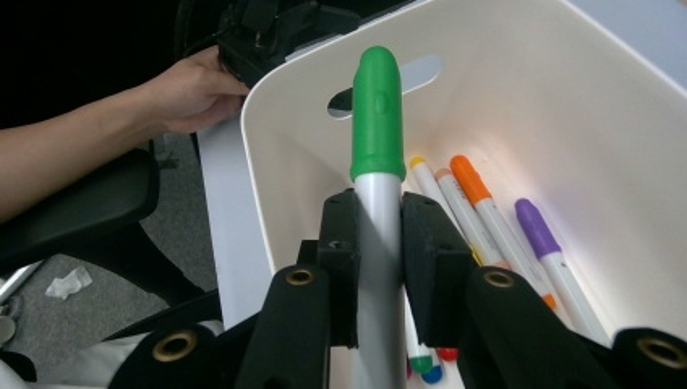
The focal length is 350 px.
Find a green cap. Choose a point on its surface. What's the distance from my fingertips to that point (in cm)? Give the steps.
Where the fingertips would meet: pixel (371, 221), depth ≈ 11.2 cm
Green cap: pixel (378, 117), depth ≈ 11.2 cm
Ahead = object depth − fingertip depth = 11.2 − 11.2 = 0.0 cm
Right of the fingertips ≈ 0.2 cm
Down from the fingertips ≈ -3.3 cm
Total distance = √(ahead² + right² + down²) = √(0.0² + 0.2² + (-3.3)²) = 3.3 cm
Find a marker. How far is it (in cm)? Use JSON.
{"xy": [537, 232], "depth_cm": 24.7}
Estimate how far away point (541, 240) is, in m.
0.243
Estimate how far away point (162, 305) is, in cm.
103.3
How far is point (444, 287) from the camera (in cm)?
7.4
